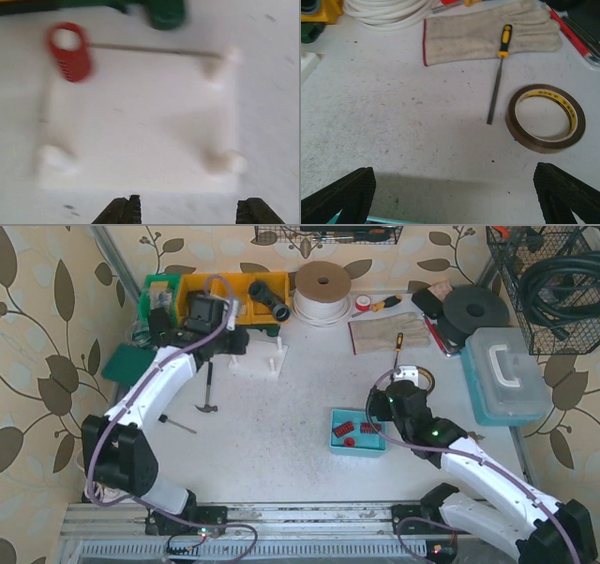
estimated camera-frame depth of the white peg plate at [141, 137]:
12 inches
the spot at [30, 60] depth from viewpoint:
12 inches
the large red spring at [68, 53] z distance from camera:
10 inches
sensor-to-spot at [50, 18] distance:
13 inches
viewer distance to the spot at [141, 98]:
12 inches
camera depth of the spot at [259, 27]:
13 inches
